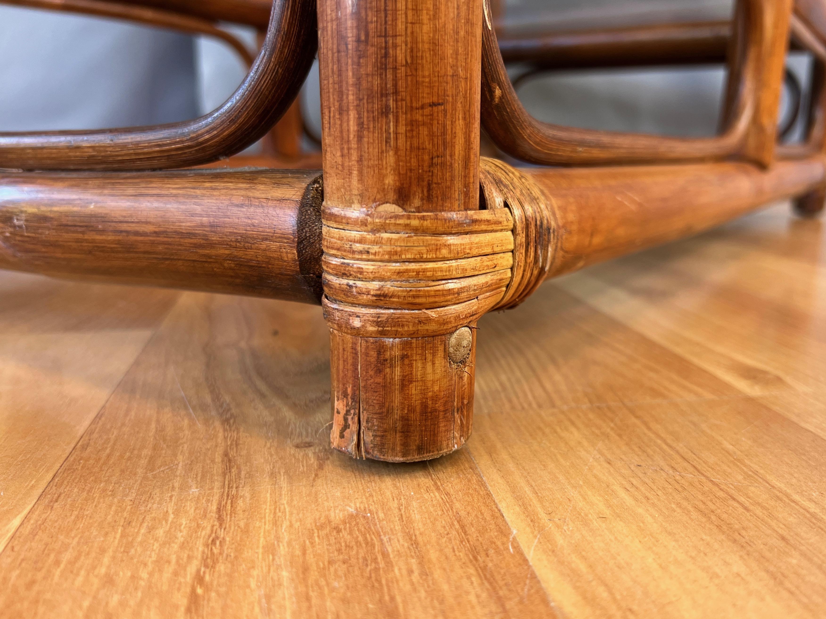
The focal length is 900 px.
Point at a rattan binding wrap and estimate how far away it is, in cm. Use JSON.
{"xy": [436, 260], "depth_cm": 23.2}
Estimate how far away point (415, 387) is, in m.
0.24
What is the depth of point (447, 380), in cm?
24.5
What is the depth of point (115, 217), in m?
0.27
